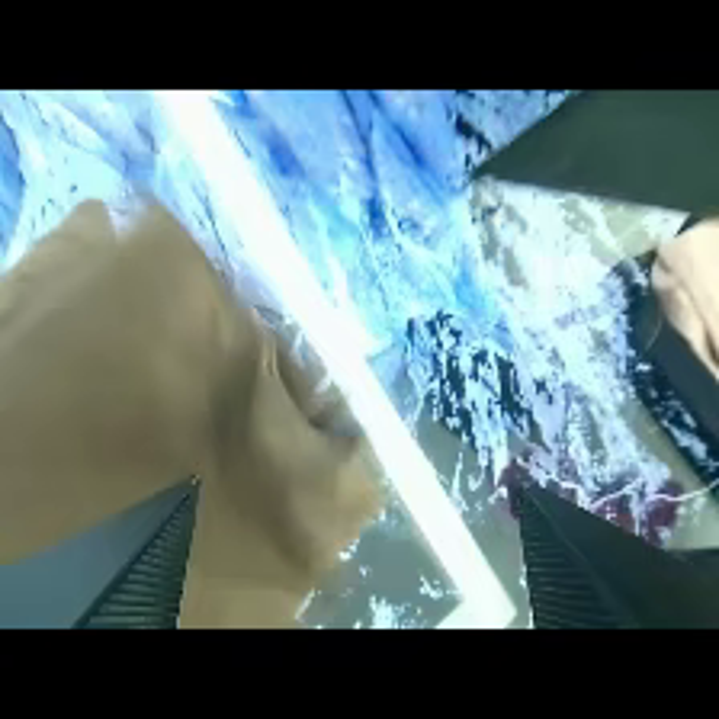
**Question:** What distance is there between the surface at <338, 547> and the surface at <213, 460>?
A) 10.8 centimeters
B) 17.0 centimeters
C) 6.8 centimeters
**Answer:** C) 6.8 centimeters

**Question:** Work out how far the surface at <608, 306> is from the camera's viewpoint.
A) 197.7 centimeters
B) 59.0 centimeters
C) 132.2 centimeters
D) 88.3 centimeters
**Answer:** B) 59.0 centimeters

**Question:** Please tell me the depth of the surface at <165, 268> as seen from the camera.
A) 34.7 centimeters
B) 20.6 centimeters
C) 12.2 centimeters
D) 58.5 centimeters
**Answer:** A) 34.7 centimeters

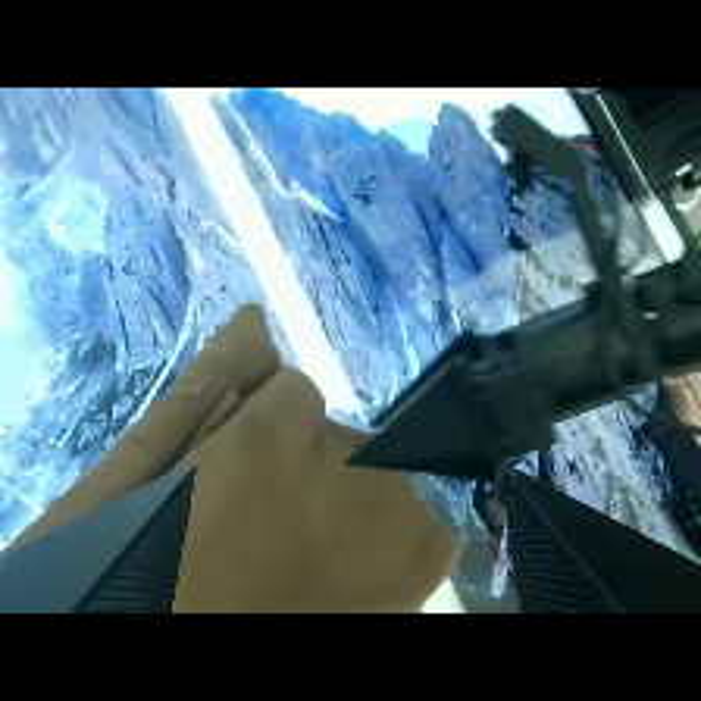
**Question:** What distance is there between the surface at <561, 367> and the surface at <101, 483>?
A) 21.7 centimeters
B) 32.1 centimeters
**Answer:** A) 21.7 centimeters

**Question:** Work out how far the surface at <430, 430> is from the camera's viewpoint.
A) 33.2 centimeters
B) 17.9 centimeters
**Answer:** A) 33.2 centimeters

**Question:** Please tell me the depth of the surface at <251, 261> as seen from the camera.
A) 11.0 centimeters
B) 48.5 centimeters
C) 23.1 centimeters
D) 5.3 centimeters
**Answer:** B) 48.5 centimeters

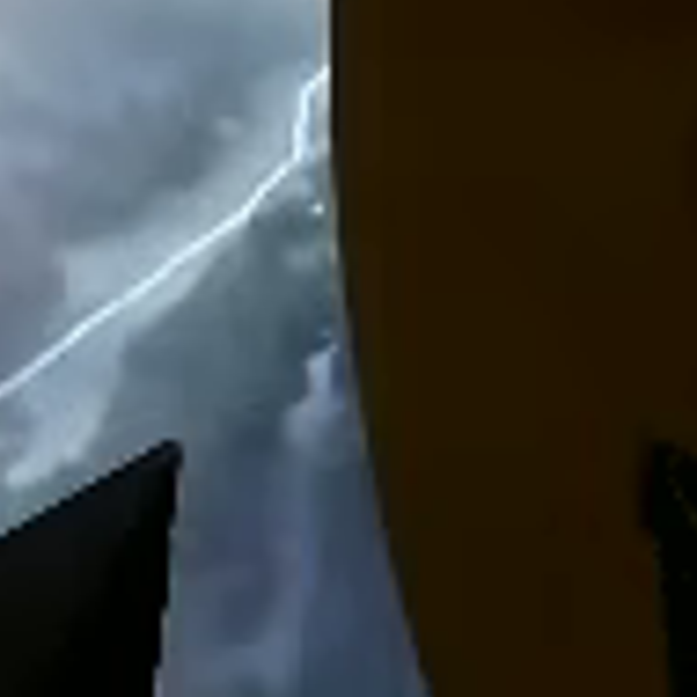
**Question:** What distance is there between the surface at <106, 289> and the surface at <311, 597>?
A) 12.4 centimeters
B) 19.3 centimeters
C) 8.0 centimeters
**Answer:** C) 8.0 centimeters

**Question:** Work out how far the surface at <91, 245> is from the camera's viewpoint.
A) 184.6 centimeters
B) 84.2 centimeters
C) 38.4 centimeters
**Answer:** C) 38.4 centimeters

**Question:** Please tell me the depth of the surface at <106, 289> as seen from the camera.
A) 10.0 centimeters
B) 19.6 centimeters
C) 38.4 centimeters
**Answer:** C) 38.4 centimeters

